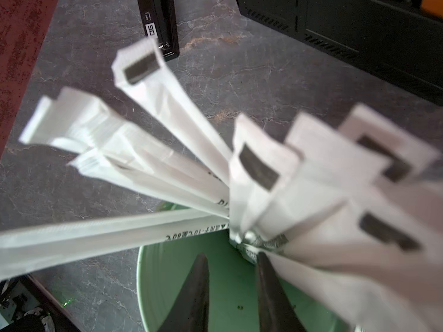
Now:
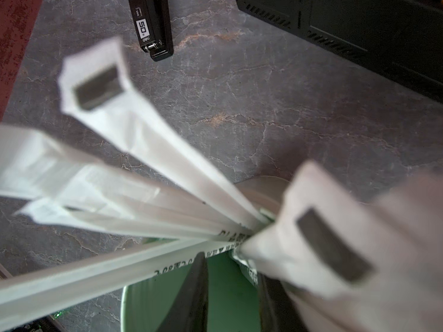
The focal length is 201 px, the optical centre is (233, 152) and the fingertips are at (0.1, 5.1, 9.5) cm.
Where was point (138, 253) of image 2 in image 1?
[154, 215]
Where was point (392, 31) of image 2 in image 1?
[380, 34]
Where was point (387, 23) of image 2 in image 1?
[375, 27]
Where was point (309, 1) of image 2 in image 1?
[304, 7]
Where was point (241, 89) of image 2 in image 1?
[242, 88]
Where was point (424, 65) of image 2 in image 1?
[410, 64]
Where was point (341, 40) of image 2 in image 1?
[335, 43]
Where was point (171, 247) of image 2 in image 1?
[181, 216]
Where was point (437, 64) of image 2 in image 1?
[421, 63]
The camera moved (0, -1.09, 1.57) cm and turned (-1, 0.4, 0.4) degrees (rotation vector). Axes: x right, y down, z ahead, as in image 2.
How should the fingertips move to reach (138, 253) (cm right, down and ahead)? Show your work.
In image 1: (154, 215)
Lens distortion: small
Without the rotation = (154, 215) rotated by (1, -0.4, -0.4) degrees = (153, 212)
Disparity in y = 212 - 253 = -41 px
Pixels from centre = 212 - 152 = 60 px
Depth = (focal length × move down - pixels from centre × move ahead) / disparity = (201 × (-1.09) - 60 × 1.57) / (-41) = (-219.09 - 94.2) / (-41) = -313.29 / (-41) = 7.6 cm
Right of the camera ≈ -3.6 cm
Down from the camera ≈ 3.6 cm
From the fingertips = (right, down, depth) - fingertips = (-3.6, 3.6, 7.6) - (0.1, 5.1, 9.5) = (-3.7, -1.5, -1.9) cm
Is that point where the fingertips would close? no
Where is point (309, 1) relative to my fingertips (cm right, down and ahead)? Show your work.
In image 1: (304, 7)
Lens distortion: small
Without the rotation = (304, 7) rotated by (1, -0.4, -0.4) degrees = (302, 1)
Disparity in x = 302 - 309 = -7 px, too small to triangulate
Depth by eye ≈ 17.4 cm
Right of the camera ≈ 6.6 cm
Down from the camera ≈ -12.2 cm
From the fingertips = (right, down, depth) - fingertips = (6.6, -12.2, 17.4) - (0.1, 5.1, 9.5) = (6.5, -17.3, 7.9) cm
Is that point where the fingertips would close? no
